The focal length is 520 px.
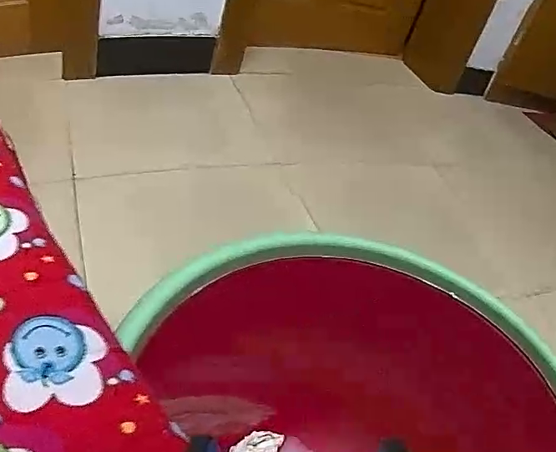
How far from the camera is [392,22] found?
194.4cm

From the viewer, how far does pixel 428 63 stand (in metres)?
1.959

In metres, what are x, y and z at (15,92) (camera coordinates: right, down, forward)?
(-0.734, -0.404, 1.288)

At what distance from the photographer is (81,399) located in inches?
5.86

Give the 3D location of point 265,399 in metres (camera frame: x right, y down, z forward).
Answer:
(-0.010, 0.126, 0.361)

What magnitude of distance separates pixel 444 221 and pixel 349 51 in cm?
99.4

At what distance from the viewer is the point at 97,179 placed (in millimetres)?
1095

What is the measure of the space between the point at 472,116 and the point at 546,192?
0.439m

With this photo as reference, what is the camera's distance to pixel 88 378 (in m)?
0.155

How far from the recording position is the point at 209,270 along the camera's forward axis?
0.248m

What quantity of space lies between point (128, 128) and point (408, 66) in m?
1.280

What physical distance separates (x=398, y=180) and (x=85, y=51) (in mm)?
957

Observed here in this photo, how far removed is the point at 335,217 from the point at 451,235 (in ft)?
1.030

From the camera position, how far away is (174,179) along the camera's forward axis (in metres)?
1.152

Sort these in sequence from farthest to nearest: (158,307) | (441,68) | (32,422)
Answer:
(441,68) > (158,307) > (32,422)

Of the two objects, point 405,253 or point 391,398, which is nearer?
point 405,253

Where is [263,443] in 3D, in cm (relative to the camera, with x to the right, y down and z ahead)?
(-1.3, 17.5, 39.1)

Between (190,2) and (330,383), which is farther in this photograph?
(190,2)

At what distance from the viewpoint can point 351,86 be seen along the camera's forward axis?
174.0cm

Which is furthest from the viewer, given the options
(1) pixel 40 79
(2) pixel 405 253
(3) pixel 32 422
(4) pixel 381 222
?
(1) pixel 40 79

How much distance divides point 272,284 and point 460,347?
119mm

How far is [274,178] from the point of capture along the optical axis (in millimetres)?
1236

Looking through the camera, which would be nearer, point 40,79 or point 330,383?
point 330,383
